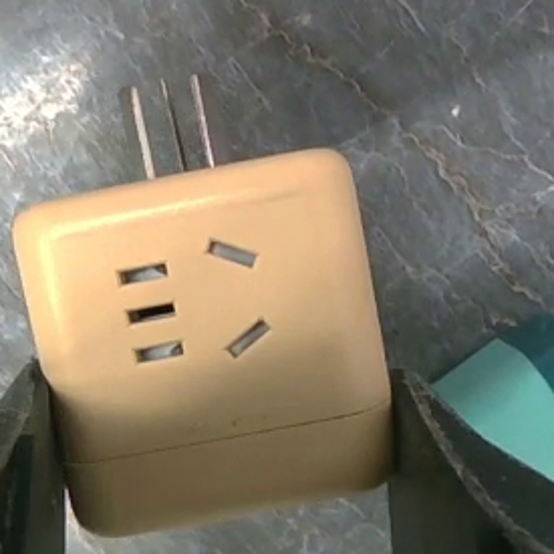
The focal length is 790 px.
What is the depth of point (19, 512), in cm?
9.6
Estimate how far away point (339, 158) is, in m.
0.127
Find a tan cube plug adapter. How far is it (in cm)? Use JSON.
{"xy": [204, 311], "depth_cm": 12.5}
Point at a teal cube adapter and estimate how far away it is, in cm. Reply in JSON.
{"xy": [544, 393], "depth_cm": 15.7}
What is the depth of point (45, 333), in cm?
12.8
